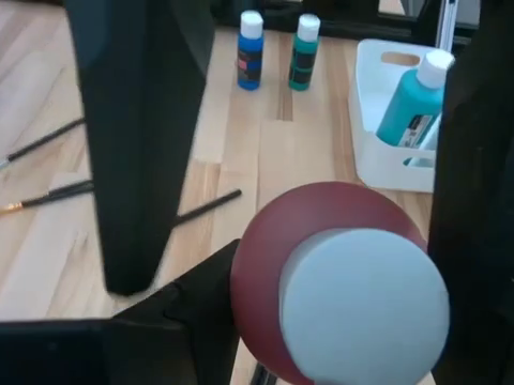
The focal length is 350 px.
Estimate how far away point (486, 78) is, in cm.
6.3
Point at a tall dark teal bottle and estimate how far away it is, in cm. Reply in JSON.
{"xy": [305, 42], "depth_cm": 44.7}
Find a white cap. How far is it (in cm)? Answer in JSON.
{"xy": [439, 59], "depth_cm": 30.4}
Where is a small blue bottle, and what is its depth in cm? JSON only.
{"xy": [414, 107], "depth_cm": 32.3}
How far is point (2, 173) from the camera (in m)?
0.37
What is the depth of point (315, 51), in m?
0.46
